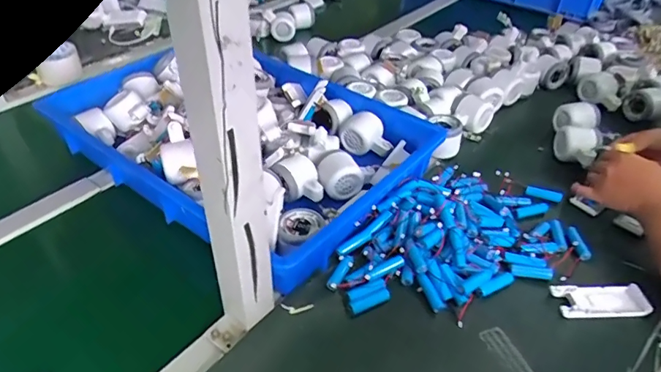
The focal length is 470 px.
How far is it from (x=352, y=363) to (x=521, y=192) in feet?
1.258

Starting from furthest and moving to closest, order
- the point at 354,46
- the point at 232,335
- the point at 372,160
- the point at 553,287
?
the point at 354,46, the point at 372,160, the point at 553,287, the point at 232,335

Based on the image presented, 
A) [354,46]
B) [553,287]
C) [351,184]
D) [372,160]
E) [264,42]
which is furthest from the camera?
[264,42]

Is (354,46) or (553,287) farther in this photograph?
(354,46)

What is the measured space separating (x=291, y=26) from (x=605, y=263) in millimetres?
893

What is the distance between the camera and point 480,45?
1027mm

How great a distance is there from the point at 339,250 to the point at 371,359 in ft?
0.437

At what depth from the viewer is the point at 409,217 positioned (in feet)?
2.008

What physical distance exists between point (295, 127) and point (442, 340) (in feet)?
1.161

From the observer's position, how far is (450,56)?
0.989 meters

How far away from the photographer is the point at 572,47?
1.122 meters

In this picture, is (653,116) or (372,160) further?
(653,116)

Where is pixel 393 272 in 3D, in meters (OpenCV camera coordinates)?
(0.075, 0.103, 0.568)

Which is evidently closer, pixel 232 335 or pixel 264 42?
pixel 232 335

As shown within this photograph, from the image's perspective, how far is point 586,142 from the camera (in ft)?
2.475

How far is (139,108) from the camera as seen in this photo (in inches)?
29.00

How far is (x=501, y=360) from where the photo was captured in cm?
50.1

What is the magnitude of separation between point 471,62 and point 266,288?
2.478ft

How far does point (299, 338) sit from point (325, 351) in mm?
31

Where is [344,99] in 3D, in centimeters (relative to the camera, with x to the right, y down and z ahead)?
(2.3, -14.8, 81.7)

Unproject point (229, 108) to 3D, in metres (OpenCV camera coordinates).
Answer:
(-0.073, -0.056, 0.344)

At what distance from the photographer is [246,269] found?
0.453 metres

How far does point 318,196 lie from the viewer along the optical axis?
65.5 centimetres
